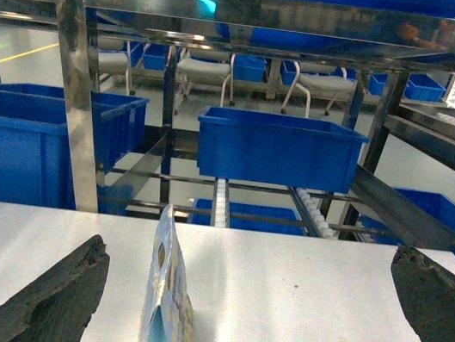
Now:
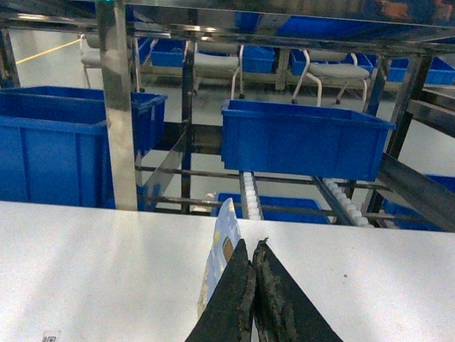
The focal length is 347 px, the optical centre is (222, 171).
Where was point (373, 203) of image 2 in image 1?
[350, 215]
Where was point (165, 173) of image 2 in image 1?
[138, 176]
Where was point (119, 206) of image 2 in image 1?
[79, 207]
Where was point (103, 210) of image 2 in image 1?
[61, 211]
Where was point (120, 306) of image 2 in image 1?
hidden
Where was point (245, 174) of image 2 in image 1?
[219, 181]
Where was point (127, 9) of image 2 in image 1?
[88, 11]
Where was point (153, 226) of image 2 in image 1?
[111, 229]
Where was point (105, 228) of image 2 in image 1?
[61, 229]
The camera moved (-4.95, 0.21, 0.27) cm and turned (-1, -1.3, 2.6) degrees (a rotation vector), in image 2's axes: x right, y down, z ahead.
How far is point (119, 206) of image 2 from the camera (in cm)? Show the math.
Same point in image 1: (79, 207)
Lens distortion: small
Corrected for the turn = (79, 207) rotated by (1, 1.3, -2.6) degrees = (90, 207)
Disparity in x = 90 - 119 = -29 px
Pixels from centre = 90 - 222 = -132 px
Depth = (focal length · move right - pixels from centre · move ahead) / disparity = (347 · (-4.95) - (-132) · 0.27) / (-29) = (-1717.65 - (-35.64)) / (-29) = -1682.01 / (-29) = 58.0 cm
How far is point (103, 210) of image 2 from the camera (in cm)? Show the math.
Same point in image 1: (61, 211)
Lens distortion: small
Corrected for the turn = (61, 211) rotated by (1, 1.3, -2.6) degrees = (73, 211)
Disparity in x = 73 - 103 = -30 px
Pixels from centre = 73 - 222 = -149 px
Depth = (focal length · move right - pixels from centre · move ahead) / disparity = (347 · (-4.95) - (-149) · 0.27) / (-30) = (-1717.65 - (-40.23)) / (-30) = -1677.42 / (-30) = 55.9 cm
